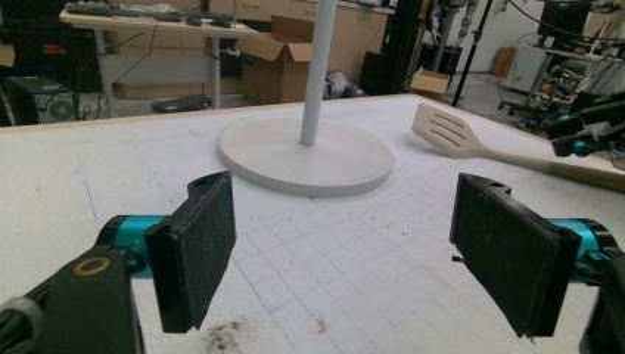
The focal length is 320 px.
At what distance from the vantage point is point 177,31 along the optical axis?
1.377m

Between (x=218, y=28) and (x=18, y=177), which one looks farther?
(x=218, y=28)

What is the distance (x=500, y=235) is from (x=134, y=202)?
271 millimetres

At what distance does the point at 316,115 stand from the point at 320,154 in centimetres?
4.5

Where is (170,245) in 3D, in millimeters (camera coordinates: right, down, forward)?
(-29, 14, 65)

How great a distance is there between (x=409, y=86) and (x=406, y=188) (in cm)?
294.5

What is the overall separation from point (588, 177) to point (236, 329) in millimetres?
487

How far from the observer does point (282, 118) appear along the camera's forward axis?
17.98 inches

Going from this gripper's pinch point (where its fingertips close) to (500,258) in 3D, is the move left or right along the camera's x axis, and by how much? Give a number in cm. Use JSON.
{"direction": "right", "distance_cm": 3.8}

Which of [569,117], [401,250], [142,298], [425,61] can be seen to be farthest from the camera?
[425,61]

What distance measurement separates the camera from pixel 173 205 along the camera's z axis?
27.1cm

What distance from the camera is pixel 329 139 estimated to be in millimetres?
414

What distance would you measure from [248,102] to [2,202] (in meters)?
2.454

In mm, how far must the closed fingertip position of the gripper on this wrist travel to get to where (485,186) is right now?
46

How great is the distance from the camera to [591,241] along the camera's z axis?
71 mm

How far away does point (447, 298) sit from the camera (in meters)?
0.219

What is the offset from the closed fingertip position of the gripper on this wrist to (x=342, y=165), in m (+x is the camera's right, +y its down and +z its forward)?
(0.023, -0.020, 0.238)

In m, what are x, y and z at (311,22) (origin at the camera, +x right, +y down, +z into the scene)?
(-0.007, -1.097, 2.271)

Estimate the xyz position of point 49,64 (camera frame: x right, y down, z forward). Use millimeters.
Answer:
(-1710, -733, 2061)

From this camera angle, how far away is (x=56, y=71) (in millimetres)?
2090

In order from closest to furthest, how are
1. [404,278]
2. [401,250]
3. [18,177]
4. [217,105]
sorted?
[404,278]
[401,250]
[18,177]
[217,105]

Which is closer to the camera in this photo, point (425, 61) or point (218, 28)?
point (218, 28)

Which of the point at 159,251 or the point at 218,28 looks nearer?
the point at 159,251

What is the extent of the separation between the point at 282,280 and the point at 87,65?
2.590m

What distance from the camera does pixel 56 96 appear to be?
53.66 inches

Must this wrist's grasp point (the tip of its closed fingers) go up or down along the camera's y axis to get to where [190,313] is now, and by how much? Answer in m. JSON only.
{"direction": "down", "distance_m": 0.023}

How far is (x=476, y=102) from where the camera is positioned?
11.583 feet
